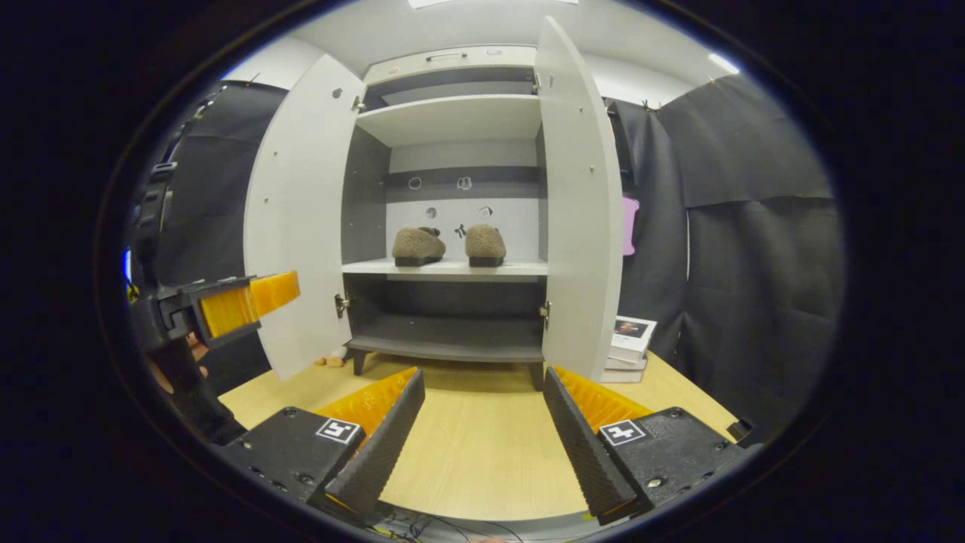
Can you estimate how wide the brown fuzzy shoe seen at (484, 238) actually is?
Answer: Maybe 71 millimetres.
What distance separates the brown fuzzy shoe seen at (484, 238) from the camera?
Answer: Close to 423 millimetres.
